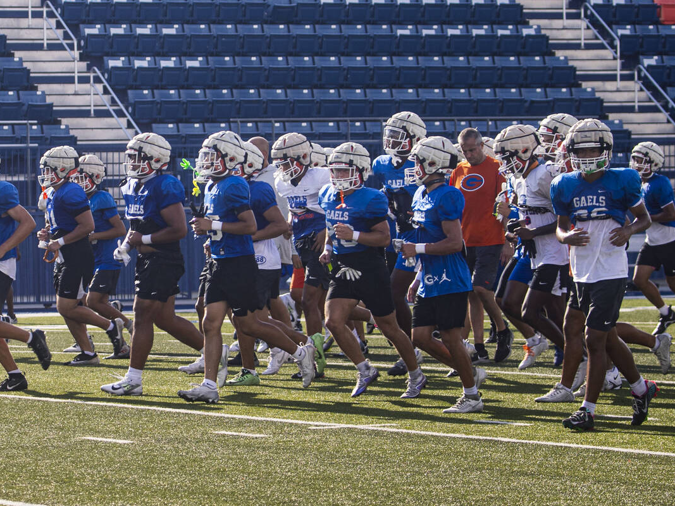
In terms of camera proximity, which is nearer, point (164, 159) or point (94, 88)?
point (164, 159)

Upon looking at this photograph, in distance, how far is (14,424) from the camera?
1323 cm

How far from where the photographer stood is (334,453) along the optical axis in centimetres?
1131

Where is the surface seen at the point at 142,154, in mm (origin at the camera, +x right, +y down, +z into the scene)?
(-1382, -702, 15765)

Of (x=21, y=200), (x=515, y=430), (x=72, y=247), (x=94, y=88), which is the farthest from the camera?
(x=94, y=88)

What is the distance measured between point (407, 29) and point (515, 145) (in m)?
35.4

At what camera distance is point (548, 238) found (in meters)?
17.1

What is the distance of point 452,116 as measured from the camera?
47.6m

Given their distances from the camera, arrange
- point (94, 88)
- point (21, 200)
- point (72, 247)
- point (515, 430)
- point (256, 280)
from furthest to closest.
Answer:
1. point (94, 88)
2. point (21, 200)
3. point (72, 247)
4. point (256, 280)
5. point (515, 430)

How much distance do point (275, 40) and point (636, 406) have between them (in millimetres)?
37533

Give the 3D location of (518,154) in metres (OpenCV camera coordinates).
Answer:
(1.41, -0.77, 17.35)

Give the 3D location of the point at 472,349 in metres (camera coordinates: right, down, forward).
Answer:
(1.16, 0.83, 19.16)

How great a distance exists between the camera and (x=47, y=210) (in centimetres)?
2067

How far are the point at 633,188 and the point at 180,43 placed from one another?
36268 mm

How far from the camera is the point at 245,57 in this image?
160ft

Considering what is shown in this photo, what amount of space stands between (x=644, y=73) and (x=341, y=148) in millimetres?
36930

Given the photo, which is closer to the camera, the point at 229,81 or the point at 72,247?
the point at 72,247

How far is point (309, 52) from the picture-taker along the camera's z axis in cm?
5034

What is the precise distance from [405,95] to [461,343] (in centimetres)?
3409

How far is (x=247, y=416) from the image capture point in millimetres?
13919

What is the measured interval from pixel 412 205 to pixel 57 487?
19.6 feet

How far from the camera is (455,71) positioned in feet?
164
